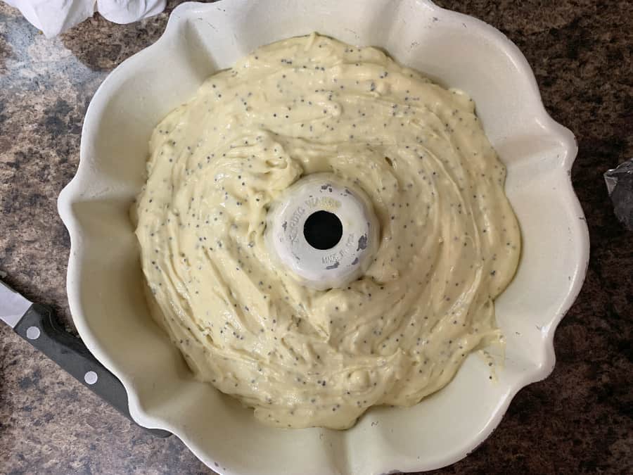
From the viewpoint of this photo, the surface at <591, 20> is fifteen inches away.
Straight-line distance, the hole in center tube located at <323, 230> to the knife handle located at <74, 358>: six inches.
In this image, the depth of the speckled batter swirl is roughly fourteen inches.
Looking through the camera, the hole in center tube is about fifteen inches away.
